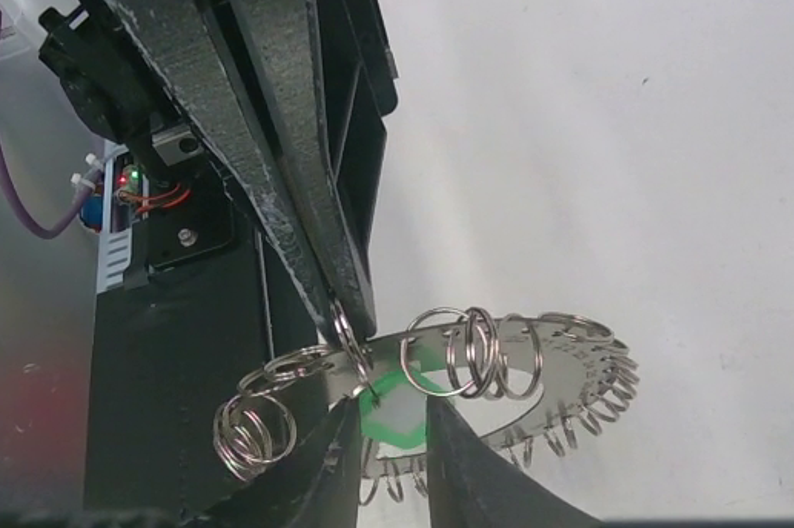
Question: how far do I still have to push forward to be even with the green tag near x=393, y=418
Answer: About 9 millimetres.

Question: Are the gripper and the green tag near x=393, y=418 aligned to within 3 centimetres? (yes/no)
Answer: Yes.

